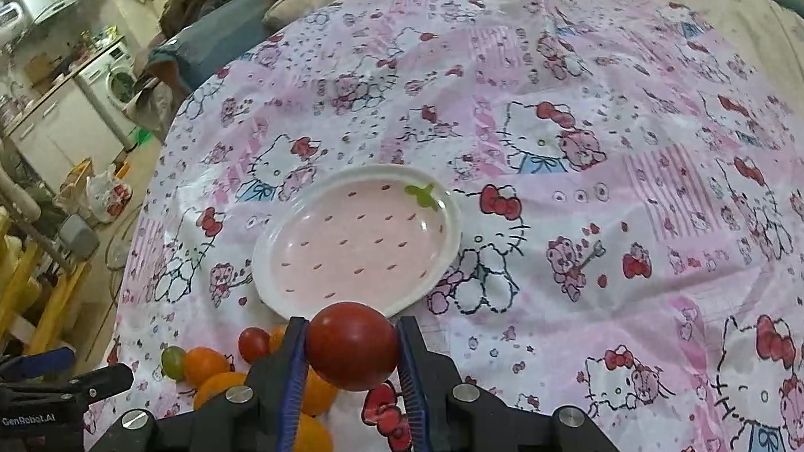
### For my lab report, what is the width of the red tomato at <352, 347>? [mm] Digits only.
27

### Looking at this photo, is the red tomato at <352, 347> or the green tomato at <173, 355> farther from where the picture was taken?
green tomato

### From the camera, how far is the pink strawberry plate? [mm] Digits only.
351

